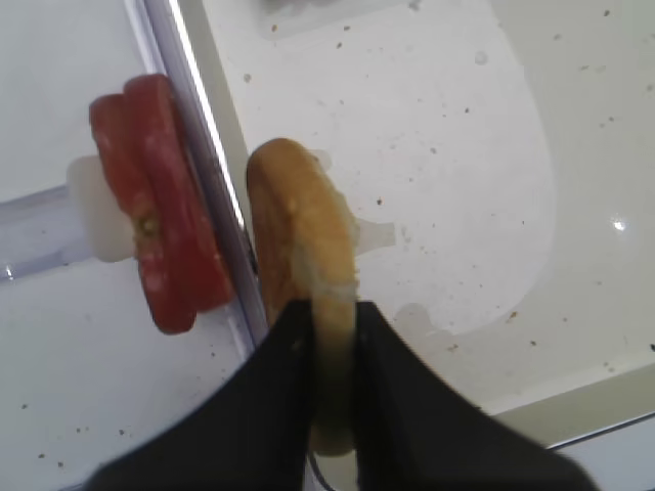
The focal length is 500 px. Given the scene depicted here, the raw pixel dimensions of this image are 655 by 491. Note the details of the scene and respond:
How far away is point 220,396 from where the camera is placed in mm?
77

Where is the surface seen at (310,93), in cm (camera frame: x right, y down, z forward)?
(-0.8, -5.9, 23.1)

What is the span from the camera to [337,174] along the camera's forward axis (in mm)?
236

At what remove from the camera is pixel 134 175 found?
0.174 metres

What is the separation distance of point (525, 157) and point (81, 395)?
241 millimetres

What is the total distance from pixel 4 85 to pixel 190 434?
0.719 ft

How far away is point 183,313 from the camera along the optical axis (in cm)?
18.7

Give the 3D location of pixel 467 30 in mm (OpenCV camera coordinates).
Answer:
(64, -89, 233)

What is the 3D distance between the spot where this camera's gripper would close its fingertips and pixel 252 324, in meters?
0.129

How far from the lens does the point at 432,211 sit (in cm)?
24.1

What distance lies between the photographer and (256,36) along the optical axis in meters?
0.227

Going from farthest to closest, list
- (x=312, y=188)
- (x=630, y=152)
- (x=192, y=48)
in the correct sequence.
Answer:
(x=630, y=152)
(x=192, y=48)
(x=312, y=188)

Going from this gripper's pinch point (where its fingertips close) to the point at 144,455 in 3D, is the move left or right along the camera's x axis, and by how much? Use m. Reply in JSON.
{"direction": "left", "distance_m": 0.023}

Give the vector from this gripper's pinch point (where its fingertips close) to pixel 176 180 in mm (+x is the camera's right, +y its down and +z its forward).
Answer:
(-51, -42, 46)

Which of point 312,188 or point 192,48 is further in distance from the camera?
point 192,48

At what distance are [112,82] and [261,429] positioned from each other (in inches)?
7.99

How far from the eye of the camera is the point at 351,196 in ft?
0.781

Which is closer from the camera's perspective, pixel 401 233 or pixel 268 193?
pixel 268 193

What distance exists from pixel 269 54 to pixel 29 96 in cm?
10.8

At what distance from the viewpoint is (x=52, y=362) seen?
238mm

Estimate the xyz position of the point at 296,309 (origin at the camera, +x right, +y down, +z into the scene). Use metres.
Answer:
(-0.007, 0.019, 0.111)

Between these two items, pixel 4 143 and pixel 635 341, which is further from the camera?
pixel 635 341

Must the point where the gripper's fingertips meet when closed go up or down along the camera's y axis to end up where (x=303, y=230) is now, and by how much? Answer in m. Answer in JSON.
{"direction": "up", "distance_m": 0.026}

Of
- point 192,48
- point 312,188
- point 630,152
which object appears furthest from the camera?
point 630,152

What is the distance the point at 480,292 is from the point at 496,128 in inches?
3.13

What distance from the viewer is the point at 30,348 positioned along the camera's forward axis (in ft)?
0.776

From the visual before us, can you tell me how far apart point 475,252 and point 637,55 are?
0.393 feet
